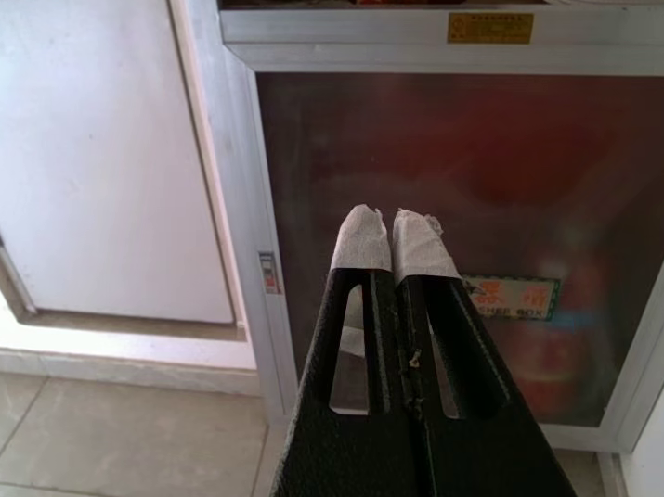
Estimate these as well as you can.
Does the camera see the point at (191, 117) from a shorter distance than the point at (631, 255)?
A: Yes
B: No
Answer: B
how far between the point at (631, 255) and the point at (128, 161)
A: 87.5 cm
B: 165.8 cm
Answer: A
the camera and the point at (578, 379) less than 200 cm apart?
A: No
B: Yes
Answer: B
The point at (128, 161) is how far from the camera?
A: 113.5 cm
B: 324.2 cm
C: 67.2 cm
D: 191.9 cm
Answer: A
Taking depth into account, what's the distance between the point at (578, 379) and the point at (516, 231)?
A: 69.2 cm
B: 35.5 cm
Answer: B
Would the point at (96, 267) be more than 100 cm from the camera in this shot?
A: No
B: Yes
Answer: B
Which is the far one, the point at (252, 453) or the point at (516, 231)?
A: the point at (252, 453)
B: the point at (516, 231)
Answer: A
Report the point-to-point distance between the point at (191, 117) and the point at (96, 267).
A: 33.1 cm
B: 47.9 cm
Answer: B
